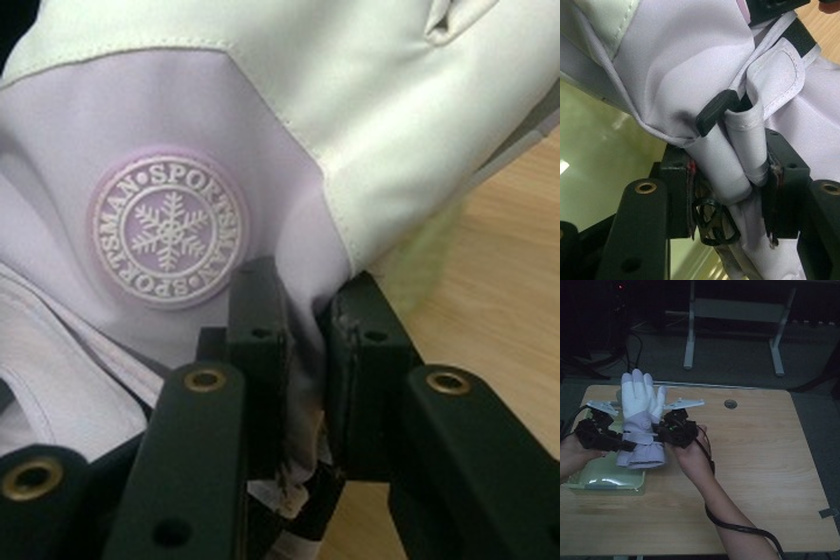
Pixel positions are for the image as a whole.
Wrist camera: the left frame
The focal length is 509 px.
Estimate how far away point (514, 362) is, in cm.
27.5
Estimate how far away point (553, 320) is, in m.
0.286
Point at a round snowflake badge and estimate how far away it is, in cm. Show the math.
Pixel: (169, 224)
Endpoints: (99, 189), (234, 263)
Apparent span = √((234 − 99)² + (263 − 189)²) = 154 px
Actual span ≈ 2.7 cm
Depth = focal length × actual span / apparent span = 509 × 2.7 / 154 = 8.9 cm
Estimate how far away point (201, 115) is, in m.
0.086
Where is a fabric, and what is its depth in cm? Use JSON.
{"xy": [304, 351], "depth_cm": 9.4}
